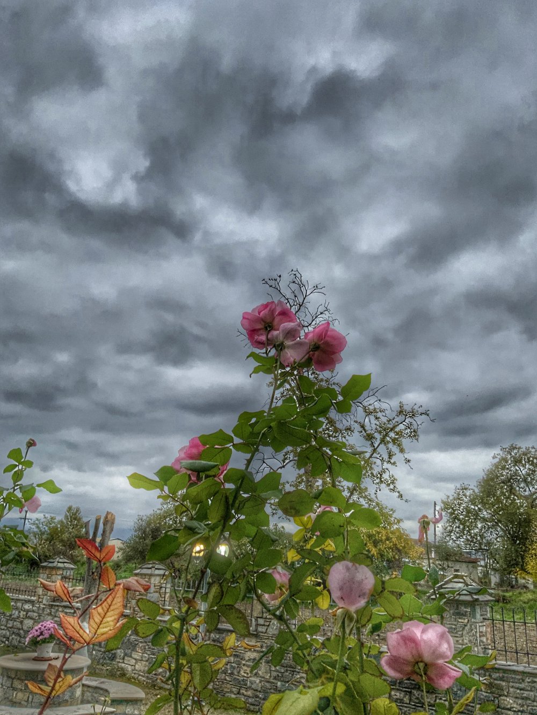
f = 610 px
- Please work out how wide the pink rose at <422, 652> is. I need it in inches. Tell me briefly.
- The pink rose at <422, 652> is approximately 3.8 inches in width.
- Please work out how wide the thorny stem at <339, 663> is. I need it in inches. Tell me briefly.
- The thorny stem at <339, 663> is approximately 0.2 inches in width.
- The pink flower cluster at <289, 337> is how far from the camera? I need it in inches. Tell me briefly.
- The distance from the camera to the pink flower cluster at <289, 337> is 30.1 inches.
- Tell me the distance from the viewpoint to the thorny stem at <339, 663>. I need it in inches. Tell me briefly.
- In this image, the depth of the thorny stem at <339, 663> is roughly 24.6 inches.
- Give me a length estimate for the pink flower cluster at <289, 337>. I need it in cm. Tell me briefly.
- The span of the pink flower cluster at <289, 337> along its longest direction is 13.5 centimetres.
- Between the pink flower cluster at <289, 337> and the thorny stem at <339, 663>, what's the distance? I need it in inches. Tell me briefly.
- The pink flower cluster at <289, 337> and the thorny stem at <339, 663> are 14.6 inches apart.
